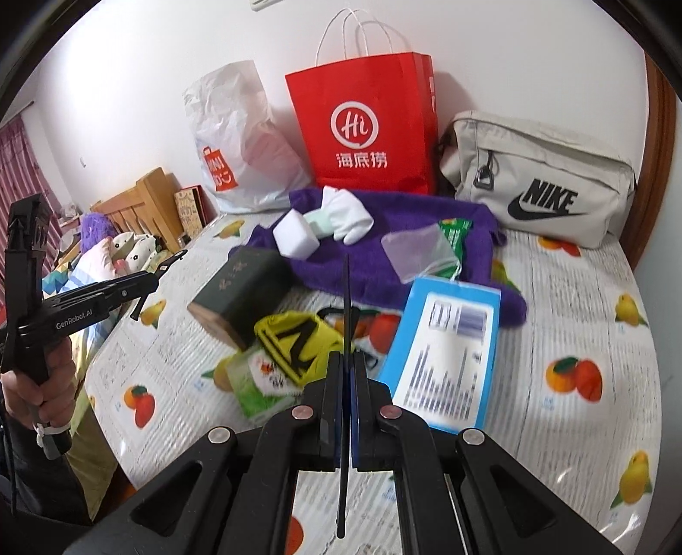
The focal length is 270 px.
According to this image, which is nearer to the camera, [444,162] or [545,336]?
[545,336]

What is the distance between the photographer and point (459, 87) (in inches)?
14.16

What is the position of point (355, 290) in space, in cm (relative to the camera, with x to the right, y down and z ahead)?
(1.7, 1.5, 30.8)

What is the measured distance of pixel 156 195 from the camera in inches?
31.61

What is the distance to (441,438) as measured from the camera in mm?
61

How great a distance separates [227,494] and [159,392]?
33.2 centimetres

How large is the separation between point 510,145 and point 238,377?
1.522ft

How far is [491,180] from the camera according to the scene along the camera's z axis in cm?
33.6

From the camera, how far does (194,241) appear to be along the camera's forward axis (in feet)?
1.782

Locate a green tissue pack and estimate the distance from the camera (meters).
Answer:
[259,382], 0.232 meters

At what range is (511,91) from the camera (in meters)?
0.316

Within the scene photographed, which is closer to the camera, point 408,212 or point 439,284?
point 439,284

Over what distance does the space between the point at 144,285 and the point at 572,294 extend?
487 millimetres

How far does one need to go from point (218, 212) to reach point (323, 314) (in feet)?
2.544

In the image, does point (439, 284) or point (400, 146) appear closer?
point (439, 284)

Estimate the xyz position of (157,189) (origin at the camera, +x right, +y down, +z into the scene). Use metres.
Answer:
(-0.697, -0.345, 0.798)

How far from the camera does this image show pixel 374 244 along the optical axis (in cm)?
39.1

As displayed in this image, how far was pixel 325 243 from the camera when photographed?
41.1cm
